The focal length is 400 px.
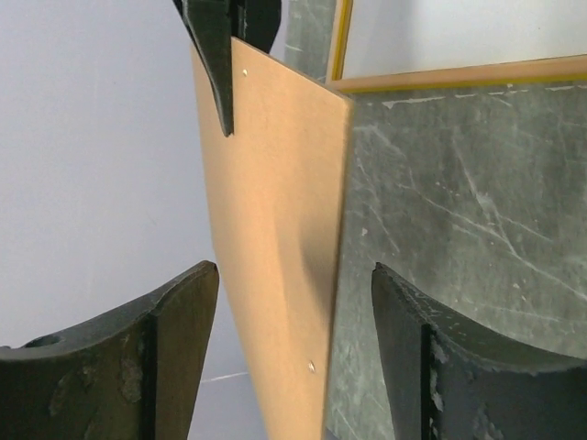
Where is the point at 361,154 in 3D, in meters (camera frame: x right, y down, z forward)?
(0.099, -0.095, 0.570)

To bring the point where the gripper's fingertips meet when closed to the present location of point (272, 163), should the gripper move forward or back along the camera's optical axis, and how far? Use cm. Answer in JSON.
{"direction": "forward", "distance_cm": 3.5}

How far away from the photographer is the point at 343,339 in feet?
1.953

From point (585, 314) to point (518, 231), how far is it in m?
0.093

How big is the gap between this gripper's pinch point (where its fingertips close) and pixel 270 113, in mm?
71

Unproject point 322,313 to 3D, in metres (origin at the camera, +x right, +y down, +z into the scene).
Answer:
(0.011, 0.036, 0.151)

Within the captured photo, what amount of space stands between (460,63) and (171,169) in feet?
1.540

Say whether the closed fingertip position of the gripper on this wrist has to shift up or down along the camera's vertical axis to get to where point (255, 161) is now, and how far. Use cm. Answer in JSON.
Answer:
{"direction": "up", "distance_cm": 5.0}

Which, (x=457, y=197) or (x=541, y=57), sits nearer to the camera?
(x=541, y=57)

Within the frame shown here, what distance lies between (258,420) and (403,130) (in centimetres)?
52.5

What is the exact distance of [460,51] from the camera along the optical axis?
43.9 centimetres

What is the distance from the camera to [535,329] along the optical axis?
0.368 m

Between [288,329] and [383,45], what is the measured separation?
46.4 centimetres

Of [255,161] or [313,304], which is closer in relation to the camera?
[313,304]

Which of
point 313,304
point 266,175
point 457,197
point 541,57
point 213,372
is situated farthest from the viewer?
point 213,372

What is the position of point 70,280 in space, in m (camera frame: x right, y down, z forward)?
(-0.346, 0.093, 0.623)

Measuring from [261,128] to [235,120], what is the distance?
0.062 meters

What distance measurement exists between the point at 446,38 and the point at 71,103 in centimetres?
51.7

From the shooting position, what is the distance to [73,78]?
22.73 inches

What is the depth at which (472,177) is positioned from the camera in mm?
426

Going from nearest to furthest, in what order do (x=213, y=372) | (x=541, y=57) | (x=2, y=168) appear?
(x=541, y=57) → (x=2, y=168) → (x=213, y=372)

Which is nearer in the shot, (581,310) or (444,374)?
(444,374)

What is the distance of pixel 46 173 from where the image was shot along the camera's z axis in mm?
580

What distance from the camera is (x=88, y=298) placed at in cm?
64.3

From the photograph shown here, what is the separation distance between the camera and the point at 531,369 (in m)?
0.042

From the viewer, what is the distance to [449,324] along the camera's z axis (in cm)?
8.5

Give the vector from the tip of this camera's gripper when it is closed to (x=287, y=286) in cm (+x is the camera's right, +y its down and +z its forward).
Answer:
(-0.3, 1.4, 4.4)
